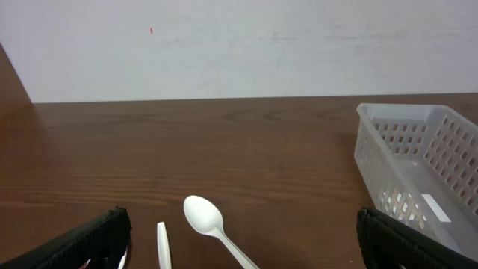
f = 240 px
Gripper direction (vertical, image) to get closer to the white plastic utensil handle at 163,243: down.
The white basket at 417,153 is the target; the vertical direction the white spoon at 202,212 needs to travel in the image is up.
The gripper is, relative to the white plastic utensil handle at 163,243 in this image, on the right.
